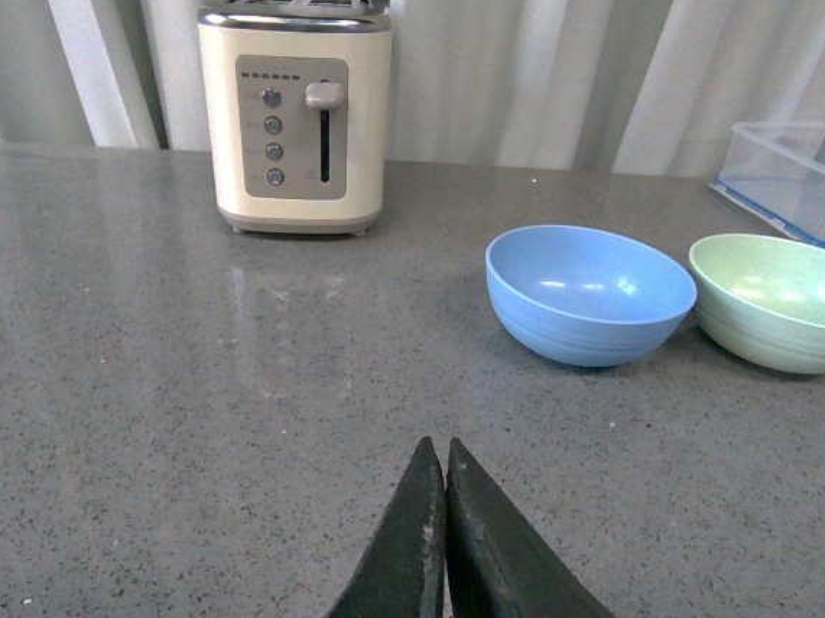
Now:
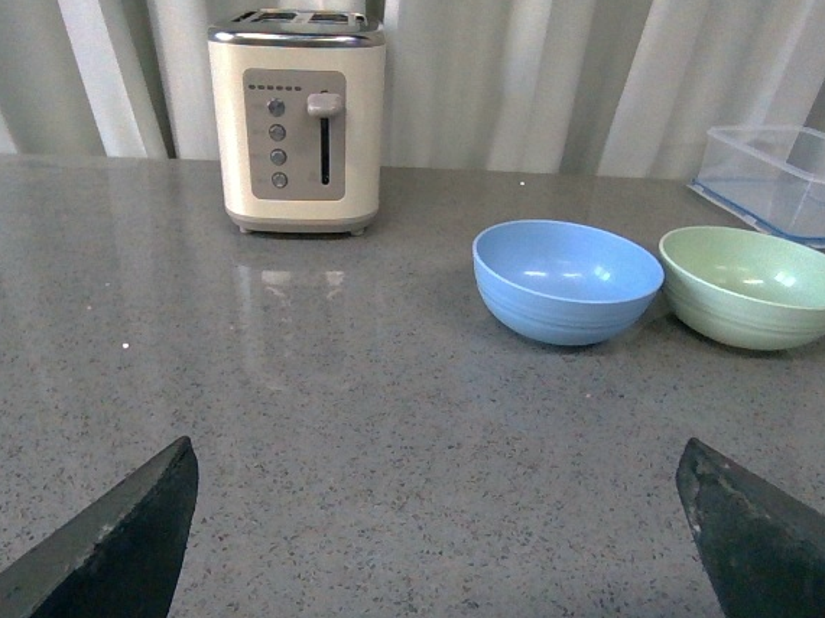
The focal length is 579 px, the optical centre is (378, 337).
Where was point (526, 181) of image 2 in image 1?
[538, 178]
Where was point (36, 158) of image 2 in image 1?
[19, 147]
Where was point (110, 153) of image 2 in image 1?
[98, 143]
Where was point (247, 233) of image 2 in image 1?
[241, 233]
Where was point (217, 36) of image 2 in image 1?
[208, 19]
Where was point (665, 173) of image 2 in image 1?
[685, 171]
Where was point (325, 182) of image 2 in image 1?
[325, 180]
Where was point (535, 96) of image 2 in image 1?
[549, 87]
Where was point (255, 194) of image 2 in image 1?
[249, 192]
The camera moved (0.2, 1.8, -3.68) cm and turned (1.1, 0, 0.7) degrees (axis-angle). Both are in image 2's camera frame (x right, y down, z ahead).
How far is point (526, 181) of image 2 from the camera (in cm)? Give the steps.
Match in image 1: (538, 178)
Lens distortion: small
With the camera's turn undone = (538, 178) rotated by (-1.1, 0, -0.7) degrees = (535, 188)
Disparity in x = 535 - 526 = 9 px, too small to triangulate
Depth by eye ≈ 75.4 cm
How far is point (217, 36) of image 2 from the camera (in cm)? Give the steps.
Match in image 1: (208, 19)
Lens distortion: small
With the camera's turn undone = (208, 19) rotated by (-1.1, 0, -0.7) degrees = (206, 35)
Disparity in x = 206 - 217 = -11 px
Pixels from centre = 206 - 378 = -172 px
Depth = (focal length * move right - pixels from centre * move ahead) / disparity = (579 * 0.2 - (-172) * (-3.68)) / (-11) = (115.8 - 632.96) / (-11) = -517.16 / (-11) = 47.0 cm
